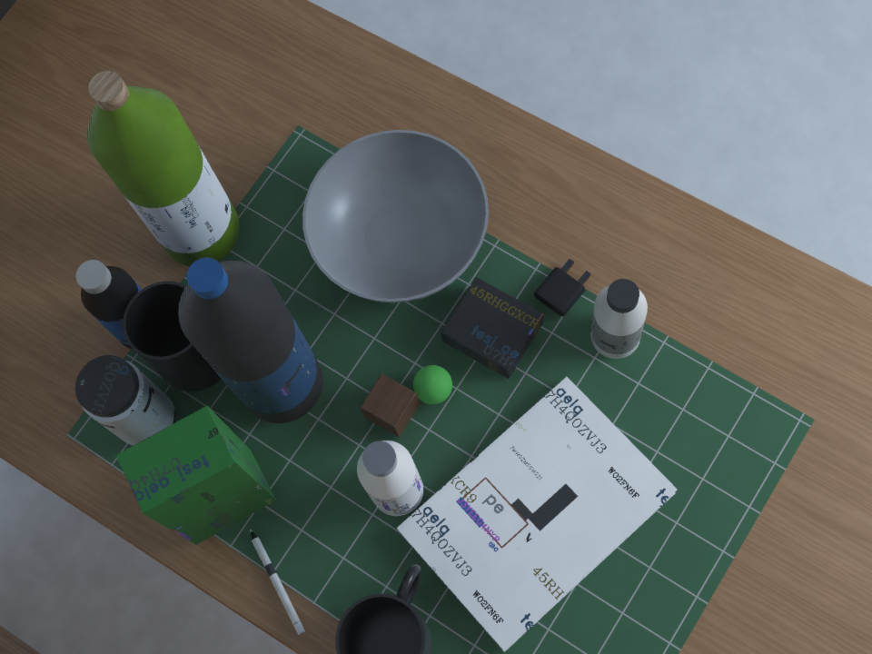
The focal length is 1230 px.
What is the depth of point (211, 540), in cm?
123.8
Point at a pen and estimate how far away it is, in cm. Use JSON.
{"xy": [277, 583], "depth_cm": 121.0}
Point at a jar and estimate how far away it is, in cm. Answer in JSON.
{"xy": [123, 399], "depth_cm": 115.1}
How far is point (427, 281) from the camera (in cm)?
129.3
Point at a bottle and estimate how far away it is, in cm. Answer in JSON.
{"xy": [390, 478], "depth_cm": 111.4}
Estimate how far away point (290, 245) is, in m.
1.334
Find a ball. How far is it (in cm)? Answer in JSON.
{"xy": [432, 384], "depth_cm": 123.0}
